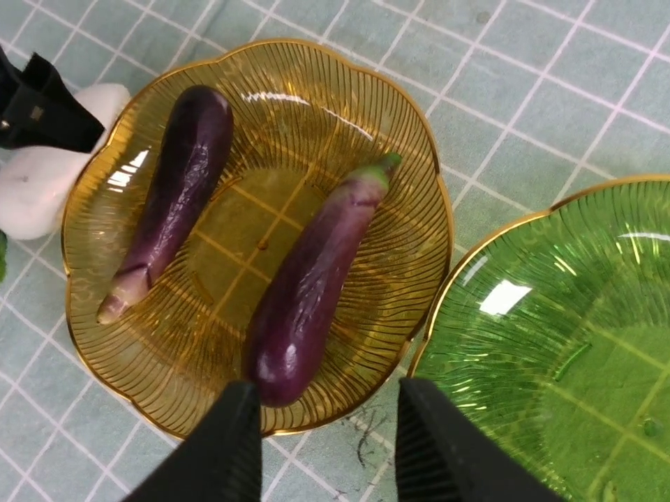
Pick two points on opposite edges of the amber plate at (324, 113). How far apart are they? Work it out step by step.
Real span: about 24.5 cm
Opposite edges: (143, 414), (372, 71)
Span in the image = sqrt((372 - 143)^2 + (414 - 71)^2) = 412 px
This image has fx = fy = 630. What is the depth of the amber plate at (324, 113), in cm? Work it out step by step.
Depth = focal length * real span / span in the image = 630 * 24.5 / 412 = 37.5 cm
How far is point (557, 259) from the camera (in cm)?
34.7
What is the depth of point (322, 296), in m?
0.355
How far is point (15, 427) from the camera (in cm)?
43.5
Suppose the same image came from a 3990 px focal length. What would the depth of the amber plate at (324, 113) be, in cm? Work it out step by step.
Depth = focal length * real span / span in the image = 3990 * 24.5 / 412 = 237.3 cm
